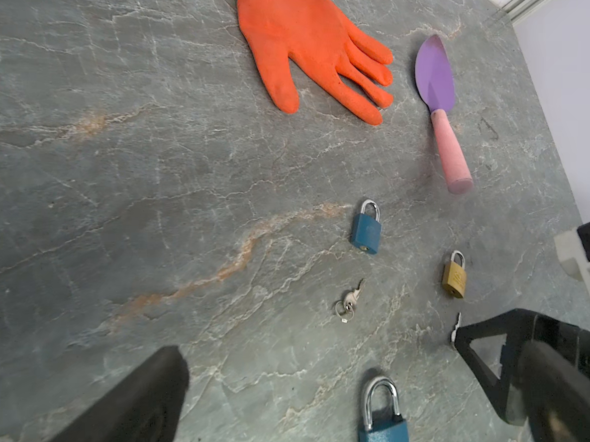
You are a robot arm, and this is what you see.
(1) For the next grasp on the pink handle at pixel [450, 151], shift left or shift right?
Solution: Right
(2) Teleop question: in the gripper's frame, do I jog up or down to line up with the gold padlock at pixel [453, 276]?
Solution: Down
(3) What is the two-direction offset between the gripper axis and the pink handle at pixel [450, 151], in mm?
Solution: 116 mm right, 51 mm down
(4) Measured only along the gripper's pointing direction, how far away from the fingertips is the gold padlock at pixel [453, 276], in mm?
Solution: 183 mm
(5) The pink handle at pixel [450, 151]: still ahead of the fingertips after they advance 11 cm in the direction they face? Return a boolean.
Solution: True
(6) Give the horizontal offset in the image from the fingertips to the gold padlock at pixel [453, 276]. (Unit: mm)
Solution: 106 mm right
